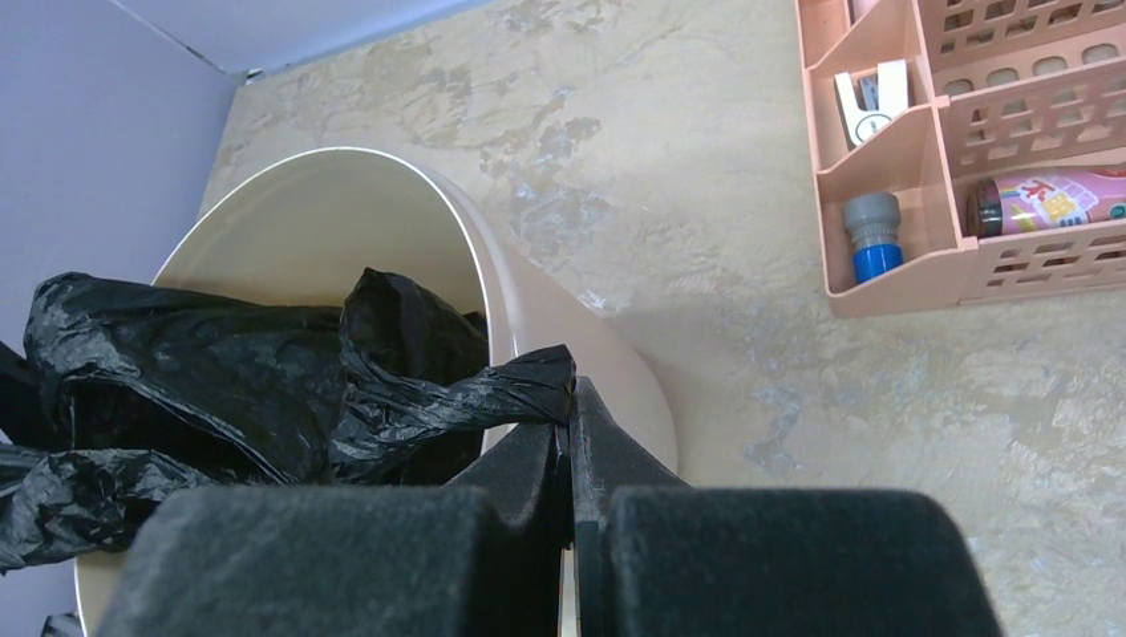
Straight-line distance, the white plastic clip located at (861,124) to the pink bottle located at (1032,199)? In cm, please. Best guess: 9.8 cm.
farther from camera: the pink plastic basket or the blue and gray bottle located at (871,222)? The blue and gray bottle sits farther back.
